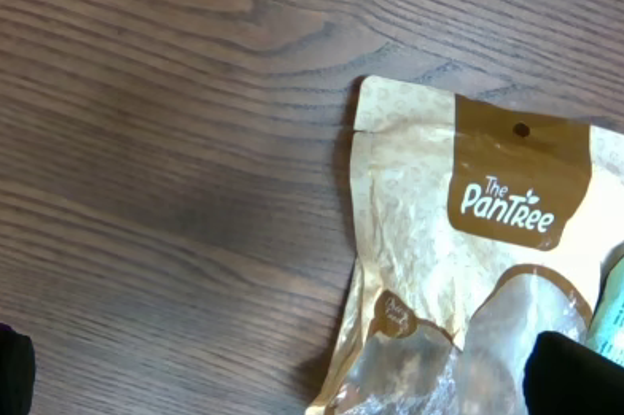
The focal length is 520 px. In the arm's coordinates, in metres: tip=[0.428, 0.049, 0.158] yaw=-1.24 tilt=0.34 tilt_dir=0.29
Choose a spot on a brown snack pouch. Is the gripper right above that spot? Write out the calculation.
Brown snack pouch: pixel (502, 194)
Spot straight below the gripper: (267, 202)
Error right in the image ~ 0.103 m
Error up in the image ~ 0.010 m
Image right, in the arm's axes = (cos(yaw), sin(yaw)) = (cos(-1.24), sin(-1.24)) = (0.325, -0.946)
Image up, in the arm's axes = (-sin(yaw), cos(yaw)) = (0.946, 0.325)
Move = error right * image right + error up * image up = 0.103 * (0.325, -0.946) + 0.010 * (0.946, 0.325) = (0.043, -0.094) m
New position = tip + move = (0.428, 0.049) + (0.043, -0.094) = (0.471, -0.045) m
Distance to move = sqrt(0.043**2 + (-0.094)**2) = 0.103 m
Lined up (within 0.02 m)? 0.103 >= 0.02, so no
